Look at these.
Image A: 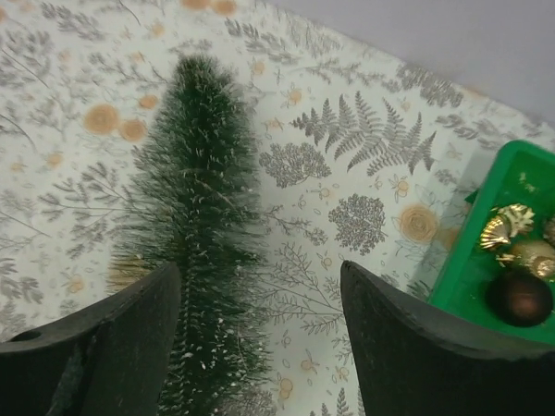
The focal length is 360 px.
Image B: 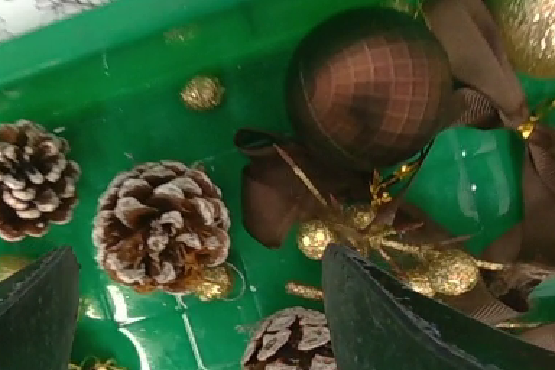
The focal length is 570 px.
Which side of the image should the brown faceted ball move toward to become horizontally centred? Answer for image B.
Left.
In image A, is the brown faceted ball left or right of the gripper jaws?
Right.
